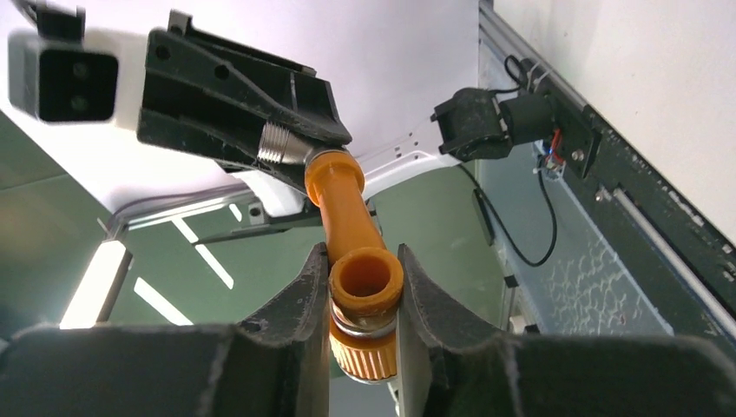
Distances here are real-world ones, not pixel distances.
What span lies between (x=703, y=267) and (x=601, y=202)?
134 millimetres

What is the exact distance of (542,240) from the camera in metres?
0.63

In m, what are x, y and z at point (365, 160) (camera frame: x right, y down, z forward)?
(-0.008, -0.069, 0.536)

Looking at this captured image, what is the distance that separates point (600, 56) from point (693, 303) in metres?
0.25

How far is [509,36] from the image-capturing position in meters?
0.58

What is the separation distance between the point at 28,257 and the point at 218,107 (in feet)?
5.53

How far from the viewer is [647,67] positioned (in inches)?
12.49

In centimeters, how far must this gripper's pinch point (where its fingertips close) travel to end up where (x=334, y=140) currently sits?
6.2

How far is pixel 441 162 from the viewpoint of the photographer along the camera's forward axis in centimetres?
48.9

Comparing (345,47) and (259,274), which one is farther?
(259,274)

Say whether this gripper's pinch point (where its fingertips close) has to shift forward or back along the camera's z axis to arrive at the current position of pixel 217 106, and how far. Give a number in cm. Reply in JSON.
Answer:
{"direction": "forward", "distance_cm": 7.0}

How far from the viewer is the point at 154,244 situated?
1.26m

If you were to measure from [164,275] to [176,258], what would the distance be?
0.12 metres

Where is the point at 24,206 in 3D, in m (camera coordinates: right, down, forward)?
(-1.150, -0.008, 1.229)

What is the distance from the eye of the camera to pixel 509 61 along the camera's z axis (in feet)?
1.89

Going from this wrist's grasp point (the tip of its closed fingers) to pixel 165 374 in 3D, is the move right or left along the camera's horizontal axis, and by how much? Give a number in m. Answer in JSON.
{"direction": "left", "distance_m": 0.016}

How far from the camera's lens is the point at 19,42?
0.18 meters

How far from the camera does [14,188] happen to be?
3.858ft

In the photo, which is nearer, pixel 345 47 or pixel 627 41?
pixel 627 41

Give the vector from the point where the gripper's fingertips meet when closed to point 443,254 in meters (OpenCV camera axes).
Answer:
(0.288, 0.167, 1.341)

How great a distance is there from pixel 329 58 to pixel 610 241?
0.57 m

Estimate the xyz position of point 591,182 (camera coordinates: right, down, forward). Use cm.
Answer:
(25.8, -3.1, 43.6)

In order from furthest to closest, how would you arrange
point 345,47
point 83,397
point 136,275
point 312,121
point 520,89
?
point 136,275 > point 345,47 > point 520,89 > point 312,121 > point 83,397

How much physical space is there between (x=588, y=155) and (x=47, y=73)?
46.9 centimetres

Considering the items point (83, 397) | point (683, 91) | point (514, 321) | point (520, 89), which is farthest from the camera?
point (514, 321)

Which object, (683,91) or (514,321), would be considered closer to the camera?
(683,91)

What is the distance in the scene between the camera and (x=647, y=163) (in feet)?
1.13
